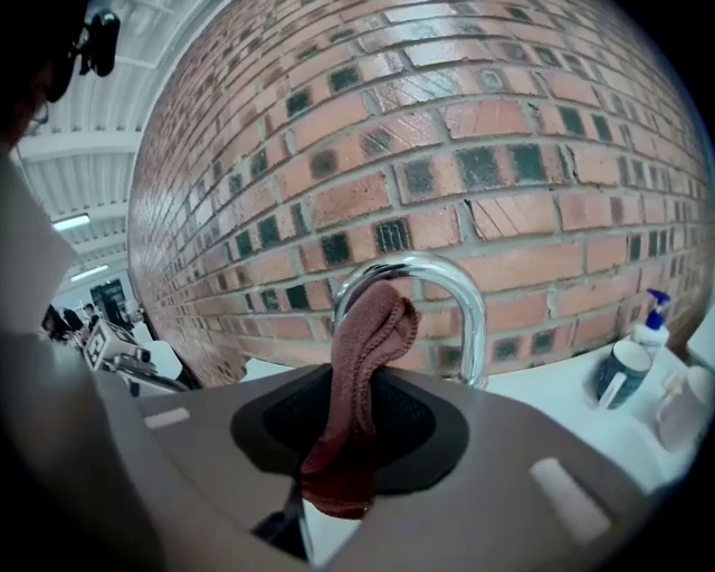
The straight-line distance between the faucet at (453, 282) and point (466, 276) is 1.2cm.
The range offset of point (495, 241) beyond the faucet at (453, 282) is 4.4cm.
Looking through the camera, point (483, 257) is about 17.4cm away.
